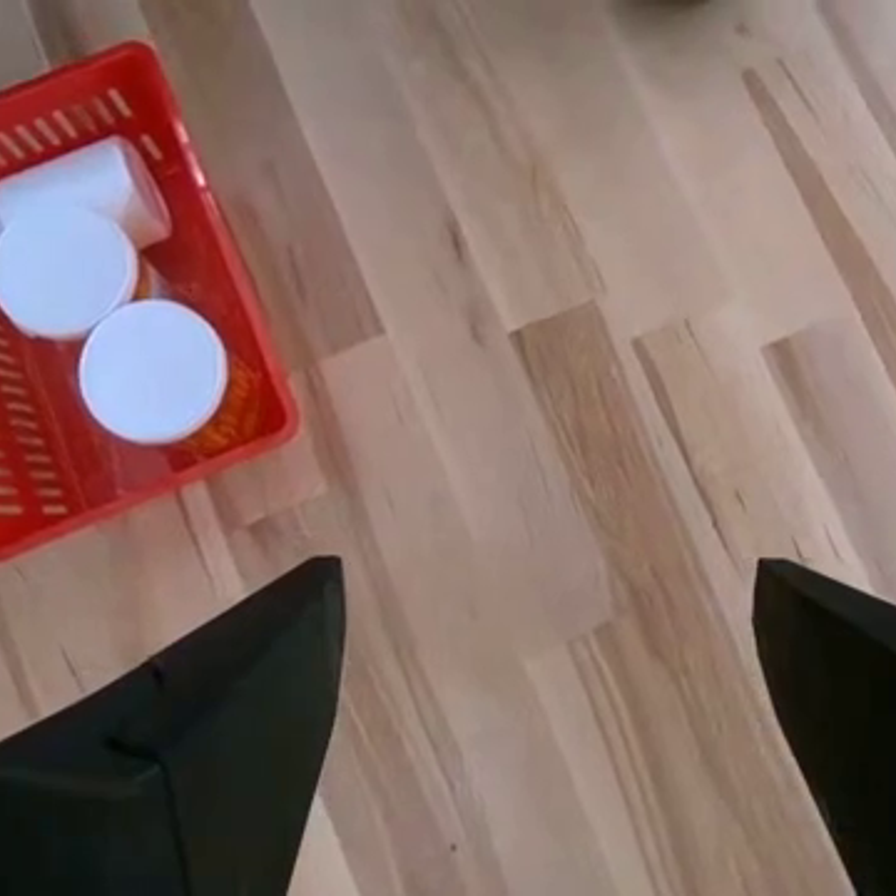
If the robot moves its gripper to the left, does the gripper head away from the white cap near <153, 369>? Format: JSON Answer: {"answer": false}
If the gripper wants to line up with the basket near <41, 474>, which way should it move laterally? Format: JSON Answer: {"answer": "left"}
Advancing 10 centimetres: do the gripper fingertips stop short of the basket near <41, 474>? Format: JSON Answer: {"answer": true}
